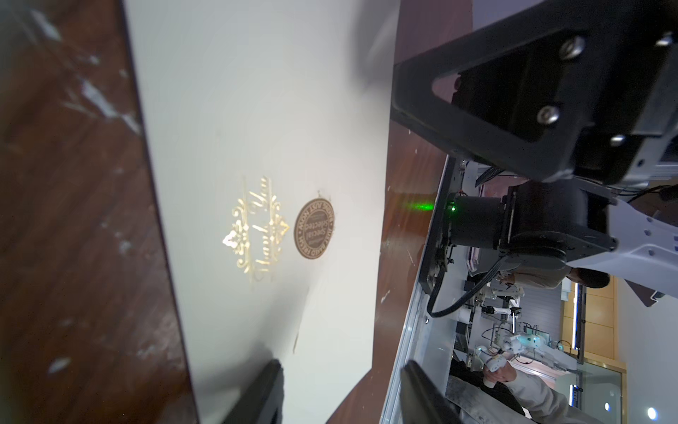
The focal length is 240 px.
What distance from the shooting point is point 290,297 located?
0.101m

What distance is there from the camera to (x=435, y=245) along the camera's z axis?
290 mm

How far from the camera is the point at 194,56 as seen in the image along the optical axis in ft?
0.187

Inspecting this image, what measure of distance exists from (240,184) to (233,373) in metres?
0.060

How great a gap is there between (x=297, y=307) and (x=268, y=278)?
0.023 meters

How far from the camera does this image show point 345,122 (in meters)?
0.111

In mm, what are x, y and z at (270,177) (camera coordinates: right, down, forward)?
(-24, -16, 81)

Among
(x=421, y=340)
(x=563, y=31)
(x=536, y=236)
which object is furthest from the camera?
(x=421, y=340)

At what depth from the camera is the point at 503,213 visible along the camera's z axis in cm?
28.4

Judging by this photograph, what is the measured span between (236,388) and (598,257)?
32.3cm

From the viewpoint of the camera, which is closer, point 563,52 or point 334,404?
point 563,52

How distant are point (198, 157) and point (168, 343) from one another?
47 millimetres

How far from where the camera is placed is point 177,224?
61 millimetres

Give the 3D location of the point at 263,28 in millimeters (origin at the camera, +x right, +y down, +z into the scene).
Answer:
(-22, -55, 70)

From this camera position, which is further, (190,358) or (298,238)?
(298,238)

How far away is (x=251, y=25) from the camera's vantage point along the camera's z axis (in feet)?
0.217

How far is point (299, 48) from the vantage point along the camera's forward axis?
8.1cm
